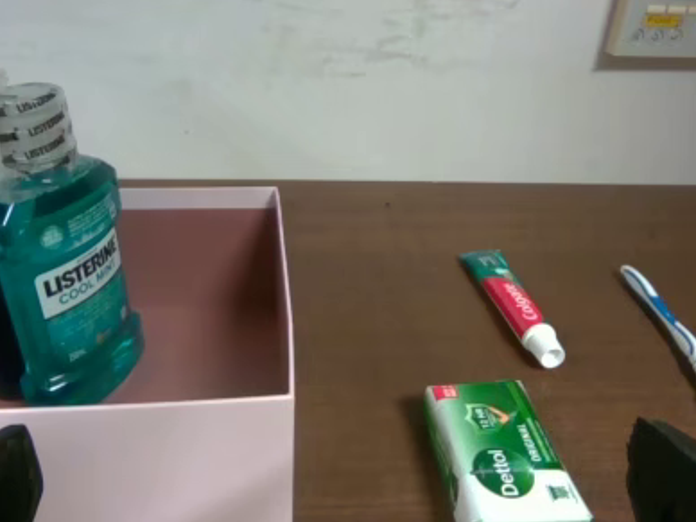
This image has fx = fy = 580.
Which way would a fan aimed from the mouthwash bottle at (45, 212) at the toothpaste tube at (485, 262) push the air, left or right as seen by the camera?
Right.
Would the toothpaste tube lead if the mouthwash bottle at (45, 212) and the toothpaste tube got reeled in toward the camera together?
No.
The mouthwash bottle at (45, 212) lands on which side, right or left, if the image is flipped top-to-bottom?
Left.
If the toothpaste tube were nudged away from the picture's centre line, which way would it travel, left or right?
Right.
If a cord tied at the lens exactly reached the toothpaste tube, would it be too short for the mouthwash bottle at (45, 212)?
No.
